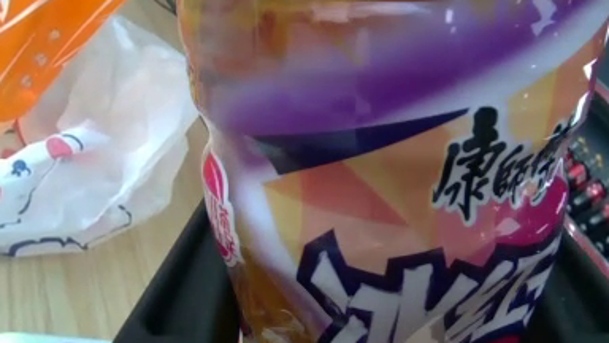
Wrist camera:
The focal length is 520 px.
### Let me know the depth of pixel (134, 332).
A. 7.8 cm
B. 16.4 cm
C. 34.6 cm
A.

### What distance is pixel (51, 192) from the camera at?
A. 11.2 cm
B. 21.6 cm
B.

### What's farther from the viewpoint: pixel (206, 277) or pixel (2, 27)?
A. pixel (2, 27)
B. pixel (206, 277)
A.

### distance camera pixel (94, 151)
A. 12.1 cm
B. 6.1 cm
C. 46.7 cm
D. 23.7 cm
D.

